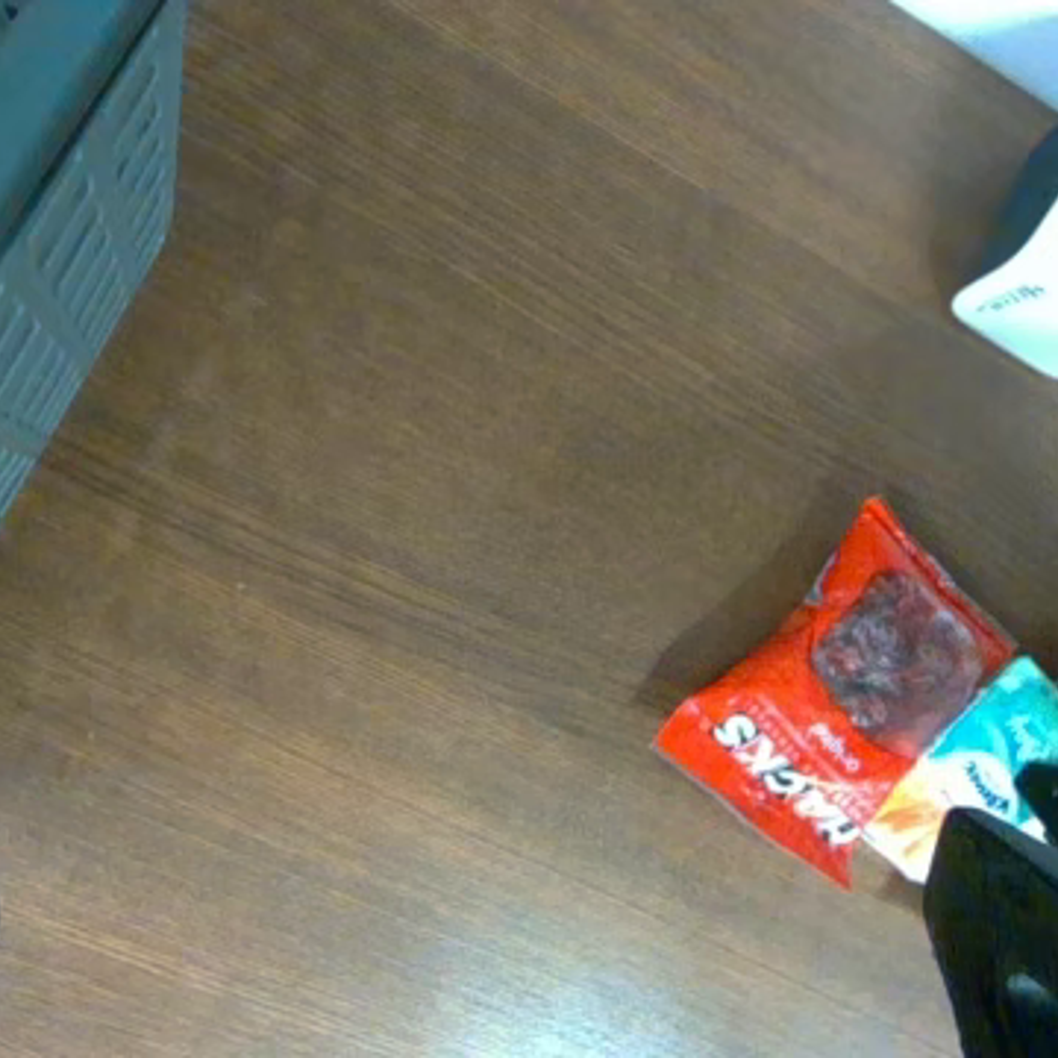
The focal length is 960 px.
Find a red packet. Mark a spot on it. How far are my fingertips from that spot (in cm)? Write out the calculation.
Where the fingertips would meet: at (458, 869), depth ≈ 9.5 cm
Red packet: at (800, 736), depth ≈ 44.5 cm
Forward = object depth − fingertip depth = 44.5 − 9.5 = 35.0 cm
Right of the fingertips ≈ 15.6 cm
Down from the fingertips ≈ 6.2 cm
Straight-line distance = √(forward² + right² + down²) = √(35.0² + 15.6² + 6.2²) = 38.8 cm
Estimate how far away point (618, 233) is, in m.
0.47
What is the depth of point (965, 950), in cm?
8.9
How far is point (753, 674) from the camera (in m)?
0.45
